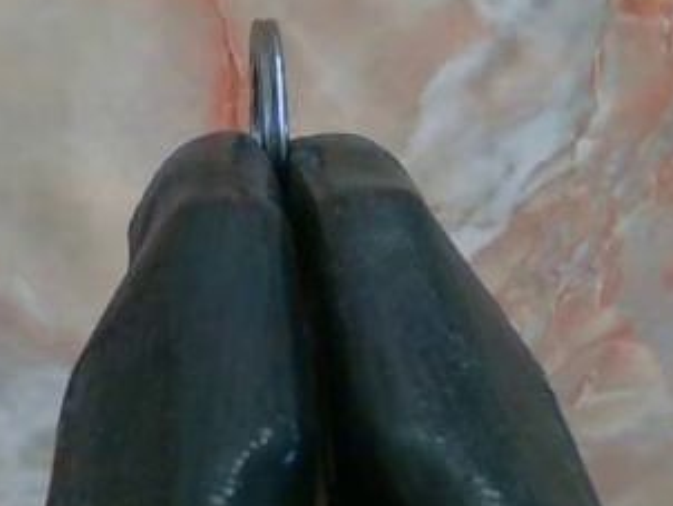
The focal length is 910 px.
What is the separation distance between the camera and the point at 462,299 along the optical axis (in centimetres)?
6.7

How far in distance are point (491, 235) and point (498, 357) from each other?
32.6cm

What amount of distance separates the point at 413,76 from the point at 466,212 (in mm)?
74

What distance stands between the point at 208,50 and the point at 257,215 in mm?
229

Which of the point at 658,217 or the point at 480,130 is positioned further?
the point at 658,217

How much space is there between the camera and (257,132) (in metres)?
0.104

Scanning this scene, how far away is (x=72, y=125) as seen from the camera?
29.2cm

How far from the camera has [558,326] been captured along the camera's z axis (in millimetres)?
442

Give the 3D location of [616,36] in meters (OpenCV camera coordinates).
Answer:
(0.101, -0.079, 0.337)

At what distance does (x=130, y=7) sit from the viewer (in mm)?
271

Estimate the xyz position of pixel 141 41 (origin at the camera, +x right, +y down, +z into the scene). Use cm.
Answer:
(-6.2, -6.8, 27.9)

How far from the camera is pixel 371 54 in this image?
0.309m

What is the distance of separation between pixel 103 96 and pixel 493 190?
163mm

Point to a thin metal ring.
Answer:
[264, 85]

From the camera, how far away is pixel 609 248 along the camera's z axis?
1.359 ft

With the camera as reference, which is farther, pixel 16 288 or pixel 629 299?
pixel 629 299

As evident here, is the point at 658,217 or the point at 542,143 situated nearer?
the point at 542,143

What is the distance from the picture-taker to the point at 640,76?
0.354 metres
